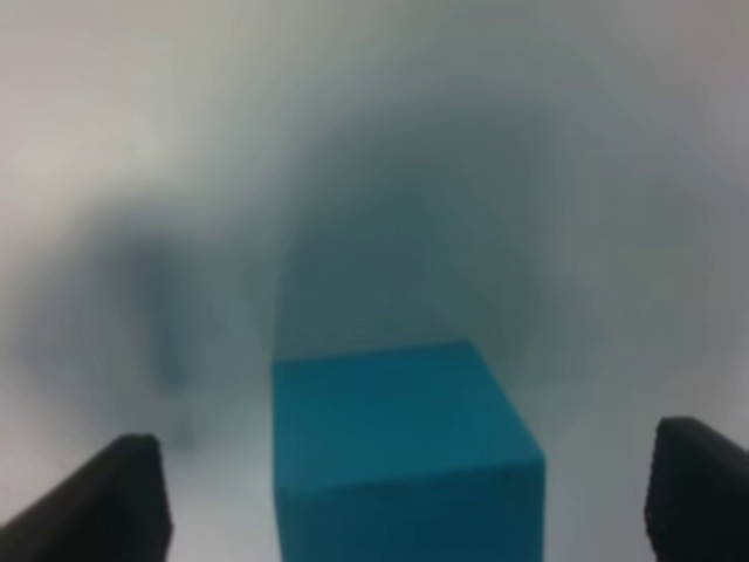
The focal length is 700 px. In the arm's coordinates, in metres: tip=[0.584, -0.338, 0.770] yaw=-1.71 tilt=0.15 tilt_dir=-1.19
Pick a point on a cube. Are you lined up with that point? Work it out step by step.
Cube: pixel (404, 450)
Spot straight below the gripper: (399, 466)
Gap right in the image ≈ -0.003 m
Gap up in the image ≈ 0.014 m
Image right, in the arm's axes = (cos(yaw), sin(yaw)) = (cos(-1.71), sin(-1.71)) = (-0.139, -0.990)
Image up, in the arm's axes = (-sin(yaw), cos(yaw)) = (0.990, -0.139)
Move = gap right · image right + gap up · image up = -0.003 · (-0.139, -0.990) + 0.014 · (0.990, -0.139) = (0.014, 0.001) m
Goal = tip + move = (0.584, -0.338) + (0.014, 0.001) = (0.598, -0.337) m
Length of the move = √(0.014² + 0.001²) = 0.014 m
Lined up (within 0.02 m)? 0.014 < 0.02, so yes
